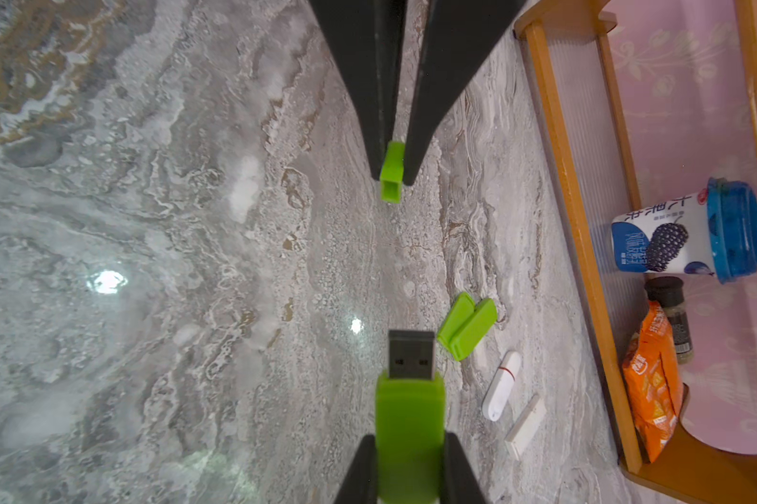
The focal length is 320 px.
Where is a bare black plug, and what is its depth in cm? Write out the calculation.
Location: (411, 354)
Opposite edges: (410, 378), (412, 330)
Span in pixels = sqrt((412 - 410)^2 + (378 - 330)^2) = 48 px
True span ≈ 1.2 cm
Depth = focal length * true span / span in pixels = 320 * 1.2 / 48 = 8.0 cm
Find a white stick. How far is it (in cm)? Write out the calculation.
Location: (525, 426)
Opposite edges: (509, 453), (543, 400)
Span in pixels = sqrt((543 - 509)^2 + (453 - 400)^2) = 63 px
True span ≈ 5.7 cm
Depth = focal length * true span / span in pixels = 320 * 5.7 / 63 = 29.0 cm
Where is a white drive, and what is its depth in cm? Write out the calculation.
Location: (502, 385)
Opposite edges: (487, 419), (516, 351)
Span in pixels = sqrt((516 - 487)^2 + (419 - 351)^2) = 74 px
True span ≈ 5.9 cm
Depth = focal length * true span / span in pixels = 320 * 5.9 / 74 = 25.5 cm
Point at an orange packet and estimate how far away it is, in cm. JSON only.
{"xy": [651, 385], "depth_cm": 36.1}
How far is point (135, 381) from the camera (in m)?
0.132
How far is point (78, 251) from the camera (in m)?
0.125
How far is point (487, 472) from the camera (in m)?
0.256
